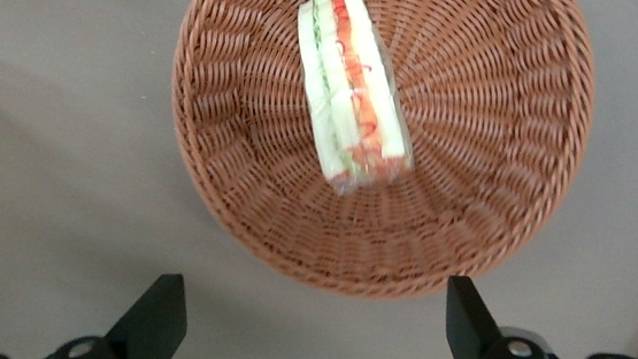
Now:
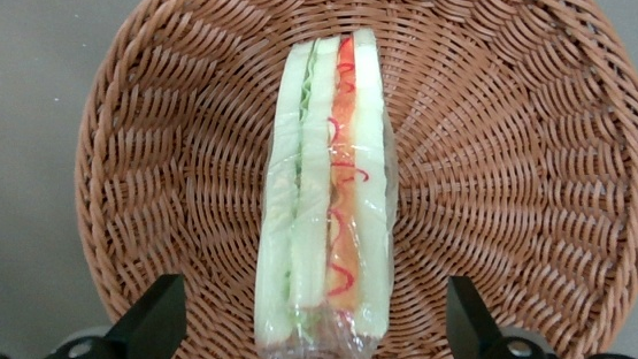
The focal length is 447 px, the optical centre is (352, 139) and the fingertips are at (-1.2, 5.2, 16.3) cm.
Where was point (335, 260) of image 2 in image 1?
[362, 120]
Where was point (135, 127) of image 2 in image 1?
[207, 93]
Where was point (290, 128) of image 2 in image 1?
[311, 56]
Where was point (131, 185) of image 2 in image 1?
[214, 136]
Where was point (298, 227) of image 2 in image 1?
[333, 108]
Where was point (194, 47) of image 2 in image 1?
[232, 26]
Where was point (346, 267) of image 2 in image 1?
[369, 120]
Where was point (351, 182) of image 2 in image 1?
[361, 73]
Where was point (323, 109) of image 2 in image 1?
[331, 37]
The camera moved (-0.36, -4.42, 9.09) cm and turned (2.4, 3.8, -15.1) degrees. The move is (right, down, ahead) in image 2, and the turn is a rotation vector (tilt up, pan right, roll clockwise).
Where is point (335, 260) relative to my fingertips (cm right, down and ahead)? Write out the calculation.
Same point in image 1: (362, 120)
Lens distortion: small
With the camera's turn undone = (362, 120) rotated by (-2.4, -3.8, 15.1) degrees = (335, 138)
Disparity in y = 138 − 260 = -122 px
Pixels from centre = 138 − 139 = -1 px
Depth = (focal length × move down − pixels from centre × move ahead) ÷ disparity = (447 × (-4.42) − (-1) × 9.09) ÷ (-122) = (-1975.74 − (-9.09)) ÷ (-122) = -1966.65 ÷ (-122) = 16.1 cm
Right of the camera = (x − centre x) × depth ÷ focal length = (335 − 352) × 16.1 ÷ 447 = -0.6 cm
Down from the camera = (y − centre y) × depth ÷ focal length = (260 − 139) × 16.1 ÷ 447 = 4.4 cm
Offset = (right, down, depth) − fingertips = (-0.6, 4.4, 16.1) − (-1.2, 5.2, 16.3) = (0.6, -0.8, -0.2) cm
Would closing now pinch that exact spot? yes
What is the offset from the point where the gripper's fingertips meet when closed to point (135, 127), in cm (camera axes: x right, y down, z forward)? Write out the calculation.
Same point in image 1: (207, 93)
Lens distortion: small
With the camera's turn undone = (207, 93) rotated by (-2.4, -3.8, 15.1) degrees = (190, 70)
Disparity in y = 70 − 127 = -57 px
Pixels from centre = 70 − 139 = -69 px
Depth = (focal length × move down − pixels from centre × move ahead) ÷ disparity = (447 × (-4.42) − (-69) × 9.09) ÷ (-57) = (-1975.74 − (-627.21)) ÷ (-57) = -1348.53 ÷ (-57) = 23.7 cm
Right of the camera = (x − centre x) × depth ÷ focal length = (135 − 352) × 23.7 ÷ 447 = -11.5 cm
Down from the camera = (y − centre y) × depth ÷ focal length = (127 − 139) × 23.7 ÷ 447 = -0.6 cm
Offset = (right, down, depth) − fingertips = (-11.5, -0.6, 23.7) − (-1.2, 5.2, 16.3) = (-10.3, -5.8, 7.4) cm
Would closing now pinch that exact spot? no
